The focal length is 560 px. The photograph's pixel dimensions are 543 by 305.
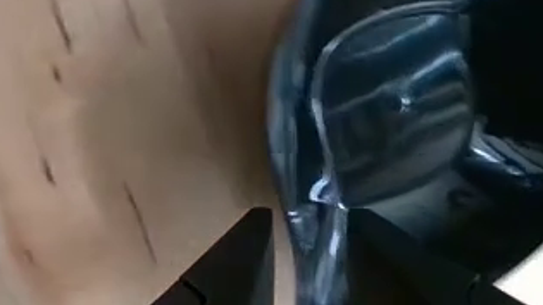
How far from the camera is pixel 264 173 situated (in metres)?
0.13

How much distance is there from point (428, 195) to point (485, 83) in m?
0.03

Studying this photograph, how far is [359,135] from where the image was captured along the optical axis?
12.5 cm

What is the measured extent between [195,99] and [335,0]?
0.119 feet

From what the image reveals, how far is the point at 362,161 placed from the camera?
0.13 m

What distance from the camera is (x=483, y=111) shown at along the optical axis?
135mm

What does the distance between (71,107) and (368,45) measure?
0.06 meters

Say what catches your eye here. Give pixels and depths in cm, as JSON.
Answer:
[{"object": "mini shaped plate", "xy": [443, 105], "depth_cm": 13.2}]

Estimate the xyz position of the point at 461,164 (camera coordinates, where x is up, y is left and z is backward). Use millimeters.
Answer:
(-3, -45, -134)

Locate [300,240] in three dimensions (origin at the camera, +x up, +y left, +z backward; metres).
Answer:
(-0.018, -0.006, -0.114)

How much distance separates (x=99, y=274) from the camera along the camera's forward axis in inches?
4.61

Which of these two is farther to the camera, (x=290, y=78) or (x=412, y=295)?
(x=290, y=78)

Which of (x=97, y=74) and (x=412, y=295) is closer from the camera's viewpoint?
(x=412, y=295)

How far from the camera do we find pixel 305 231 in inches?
4.53

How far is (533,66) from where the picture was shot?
131mm

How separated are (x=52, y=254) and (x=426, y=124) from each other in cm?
8.7

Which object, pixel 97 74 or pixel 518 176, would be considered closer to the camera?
pixel 97 74

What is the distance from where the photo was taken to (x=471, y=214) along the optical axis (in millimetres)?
130
